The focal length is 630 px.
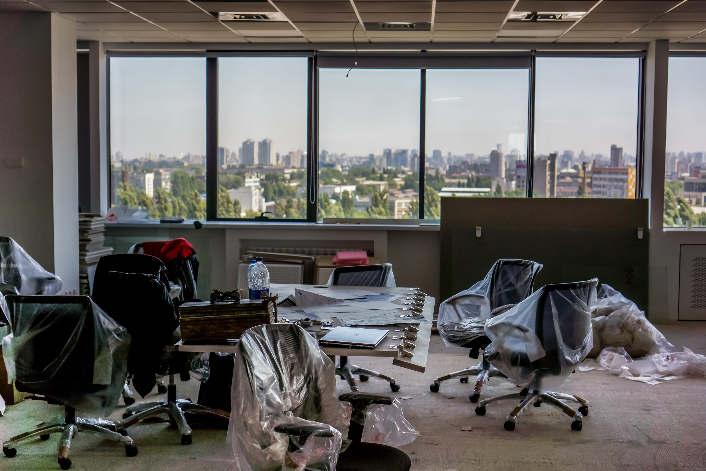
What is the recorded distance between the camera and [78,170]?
6.57 metres

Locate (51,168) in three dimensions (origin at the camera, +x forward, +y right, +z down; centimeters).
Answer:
(540, -258, -58)

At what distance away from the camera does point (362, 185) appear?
6.79 metres

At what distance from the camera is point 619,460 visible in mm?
3355

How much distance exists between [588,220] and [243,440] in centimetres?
480

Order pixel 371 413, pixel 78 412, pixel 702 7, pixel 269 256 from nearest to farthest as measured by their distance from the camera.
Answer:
pixel 371 413 → pixel 78 412 → pixel 702 7 → pixel 269 256

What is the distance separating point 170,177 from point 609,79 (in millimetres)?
4807

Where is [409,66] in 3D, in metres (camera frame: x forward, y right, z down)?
(6.54, 0.59, -1.75)

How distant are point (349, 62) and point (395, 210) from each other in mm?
1631

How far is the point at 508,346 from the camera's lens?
3.71 m

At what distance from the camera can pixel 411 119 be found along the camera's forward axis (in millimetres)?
6684

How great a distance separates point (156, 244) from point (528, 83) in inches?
161

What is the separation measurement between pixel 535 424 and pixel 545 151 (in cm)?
355

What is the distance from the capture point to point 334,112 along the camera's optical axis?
6723mm

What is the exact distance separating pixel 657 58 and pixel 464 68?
1893 millimetres

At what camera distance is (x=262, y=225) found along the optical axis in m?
6.52

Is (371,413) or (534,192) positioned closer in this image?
(371,413)

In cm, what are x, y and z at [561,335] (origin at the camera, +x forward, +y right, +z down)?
(356, 118, 57)

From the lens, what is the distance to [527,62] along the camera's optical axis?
254 inches

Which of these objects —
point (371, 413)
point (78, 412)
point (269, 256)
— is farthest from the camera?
point (269, 256)

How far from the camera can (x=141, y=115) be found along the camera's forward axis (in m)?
6.90

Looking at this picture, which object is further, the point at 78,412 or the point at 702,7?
the point at 702,7

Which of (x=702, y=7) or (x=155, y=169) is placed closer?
(x=702, y=7)
